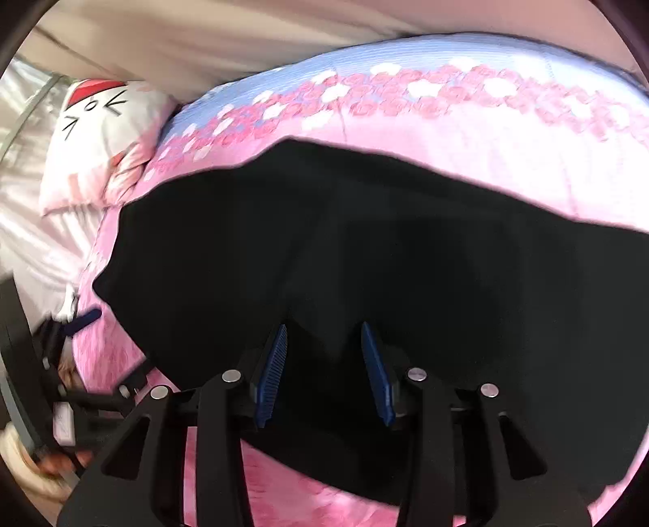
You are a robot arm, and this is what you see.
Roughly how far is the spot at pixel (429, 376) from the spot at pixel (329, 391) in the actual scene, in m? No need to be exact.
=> Looks like 0.07 metres.
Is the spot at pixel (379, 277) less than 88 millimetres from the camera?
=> no
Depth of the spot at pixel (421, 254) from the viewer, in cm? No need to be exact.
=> Roughly 14 centimetres.
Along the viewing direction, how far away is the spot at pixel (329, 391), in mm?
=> About 126 millimetres from the camera.
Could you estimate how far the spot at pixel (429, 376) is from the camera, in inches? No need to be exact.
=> The depth is 3 inches.
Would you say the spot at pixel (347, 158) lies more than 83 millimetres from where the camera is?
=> yes
